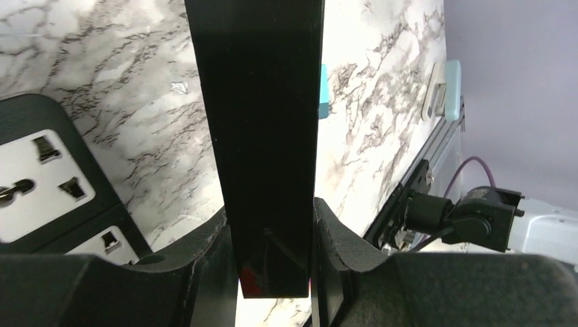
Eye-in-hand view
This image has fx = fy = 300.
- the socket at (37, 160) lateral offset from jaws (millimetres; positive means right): -92
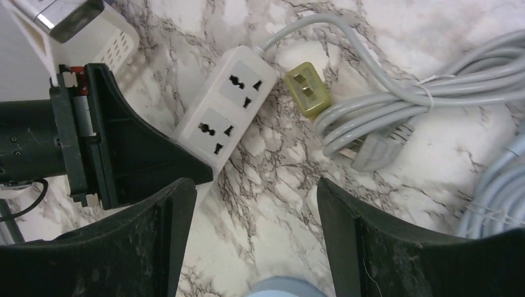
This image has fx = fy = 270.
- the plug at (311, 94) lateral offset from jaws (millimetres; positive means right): 44
